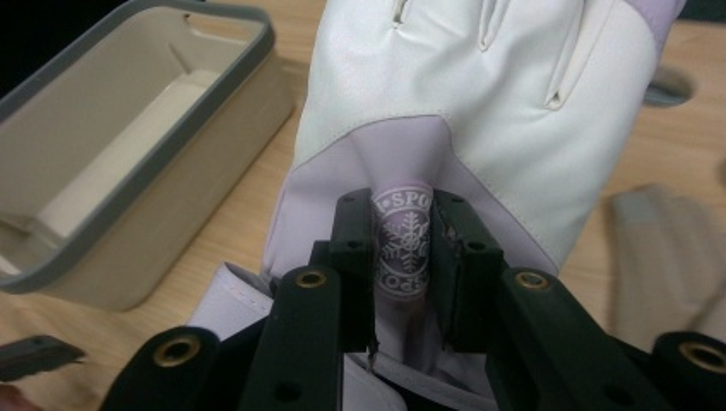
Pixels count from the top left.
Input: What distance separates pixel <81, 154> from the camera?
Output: That's 0.370 meters.
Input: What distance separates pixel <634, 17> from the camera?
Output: That's 0.099 meters.
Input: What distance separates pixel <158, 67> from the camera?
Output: That's 0.406 meters.
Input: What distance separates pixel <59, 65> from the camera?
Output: That's 0.339 meters.
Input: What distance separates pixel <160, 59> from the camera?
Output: That's 0.404 meters.
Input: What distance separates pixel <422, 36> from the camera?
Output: That's 0.097 meters.
